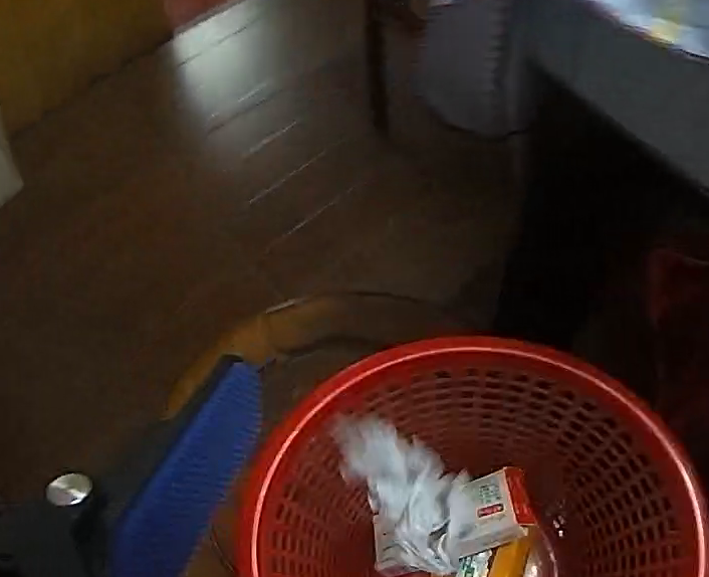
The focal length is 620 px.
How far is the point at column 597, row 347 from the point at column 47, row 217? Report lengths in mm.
About 1029 mm
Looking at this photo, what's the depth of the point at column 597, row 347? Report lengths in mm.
About 880 mm
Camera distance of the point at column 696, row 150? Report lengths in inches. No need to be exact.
About 9 in
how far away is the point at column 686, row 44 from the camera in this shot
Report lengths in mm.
About 163 mm
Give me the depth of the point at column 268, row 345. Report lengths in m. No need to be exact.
About 0.51 m
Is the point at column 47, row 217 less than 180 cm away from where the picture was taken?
Yes
